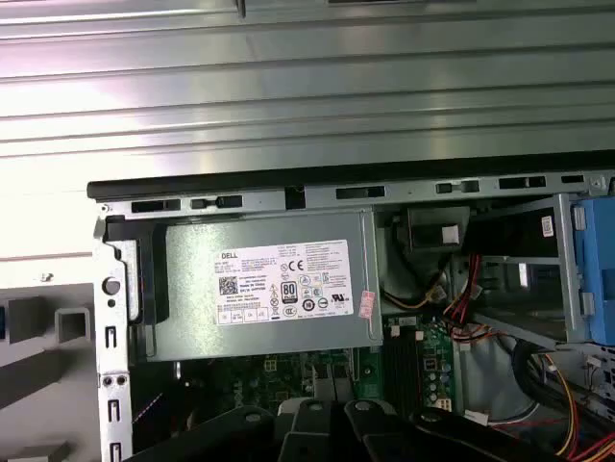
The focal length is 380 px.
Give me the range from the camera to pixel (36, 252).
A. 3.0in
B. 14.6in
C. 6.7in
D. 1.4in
B.
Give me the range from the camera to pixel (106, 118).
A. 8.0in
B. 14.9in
B.
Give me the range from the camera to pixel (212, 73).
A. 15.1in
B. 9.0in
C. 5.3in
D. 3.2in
A.
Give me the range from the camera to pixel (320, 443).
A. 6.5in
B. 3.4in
B.
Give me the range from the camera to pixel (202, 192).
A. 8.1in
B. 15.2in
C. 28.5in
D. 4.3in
A.
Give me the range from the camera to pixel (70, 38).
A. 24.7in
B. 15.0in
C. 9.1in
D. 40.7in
B.
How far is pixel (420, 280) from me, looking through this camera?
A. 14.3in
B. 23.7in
A.
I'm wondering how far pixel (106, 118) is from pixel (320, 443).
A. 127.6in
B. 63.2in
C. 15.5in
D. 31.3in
C.
